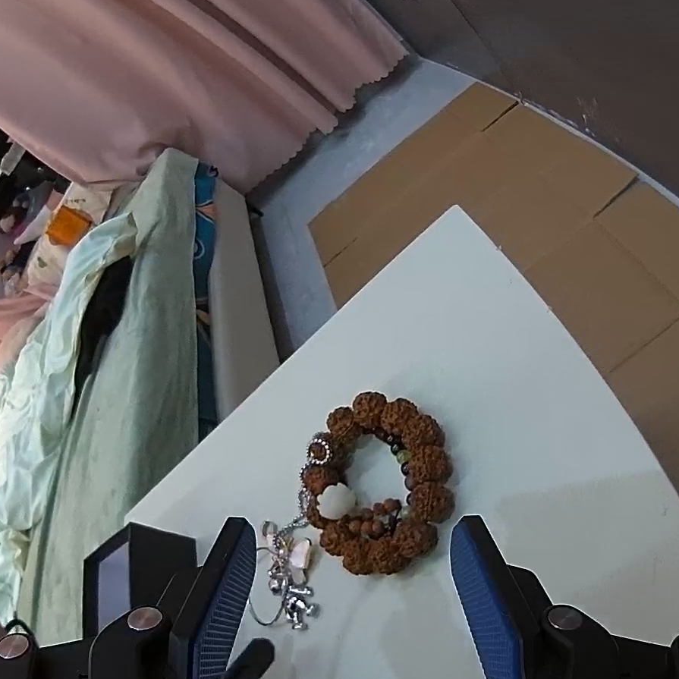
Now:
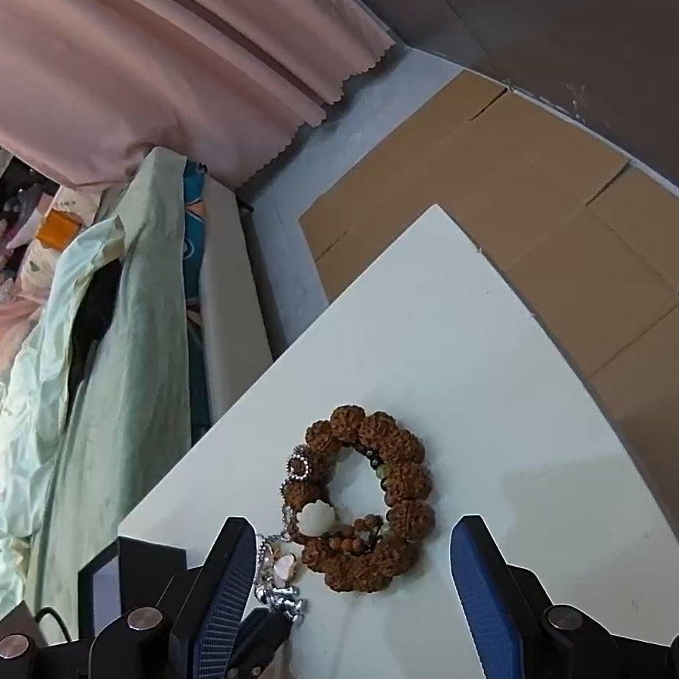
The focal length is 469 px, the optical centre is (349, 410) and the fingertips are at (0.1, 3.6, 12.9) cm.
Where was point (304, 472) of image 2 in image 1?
[325, 456]
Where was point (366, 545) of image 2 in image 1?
[385, 527]
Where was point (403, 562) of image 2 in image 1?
[424, 543]
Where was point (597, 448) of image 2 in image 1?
[620, 446]
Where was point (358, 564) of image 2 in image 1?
[378, 545]
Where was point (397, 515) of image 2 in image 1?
[419, 496]
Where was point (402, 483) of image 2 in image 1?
[424, 465]
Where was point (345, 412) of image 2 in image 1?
[368, 398]
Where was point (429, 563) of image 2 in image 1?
[448, 545]
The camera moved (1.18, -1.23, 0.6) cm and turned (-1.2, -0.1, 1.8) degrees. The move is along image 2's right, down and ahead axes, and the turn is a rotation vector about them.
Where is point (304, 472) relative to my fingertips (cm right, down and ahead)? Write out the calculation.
In image 1: (325, 456)
Lens distortion: small
Corrected for the turn = (325, 456) rotated by (1.2, 0.1, -1.8) degrees = (327, 447)
Shift in y = 447 - 472 = -25 px
Pixels from centre = 447 - 410 = 37 px
Depth = (focal length × move down - pixels from centre × move ahead) / shift = (469 × (-1.23) - 37 × 0.6) / (-25) = (-576.87 - 22.2) / (-25) = -599.07 / (-25) = 24.0 cm
Right of the camera = (x - centre x) × depth / focal length = (304 - 349) × 24.0 / 469 = -2.3 cm
Down from the camera = (y - centre y) × depth / focal length = (472 - 410) × 24.0 / 469 = 3.2 cm
From the fingertips = (right, down, depth) - fingertips = (-2.3, 3.2, 24.0) - (0.1, 3.6, 12.9) = (-2.4, -0.4, 11.1) cm
Between the fingers? no
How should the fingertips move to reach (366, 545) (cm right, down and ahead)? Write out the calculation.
In image 1: (385, 527)
Lens distortion: small
Corrected for the turn = (385, 527) rotated by (1.2, 0.1, -1.8) degrees = (389, 515)
Shift in y = 515 - 545 = -30 px
Pixels from centre = 515 - 410 = 105 px
Depth = (focal length × move down - pixels from centre × move ahead) / shift = (469 × (-1.23) - 105 × 0.6) / (-30) = (-576.87 - 63) / (-30) = -639.87 / (-30) = 21.3 cm
Right of the camera ≈ 0.8 cm
Down from the camera ≈ 6.3 cm
From the fingertips = (right, down, depth) - fingertips = (0.8, 6.3, 21.3) - (0.1, 3.6, 12.9) = (0.7, 2.7, 8.4) cm
Between the fingers? no
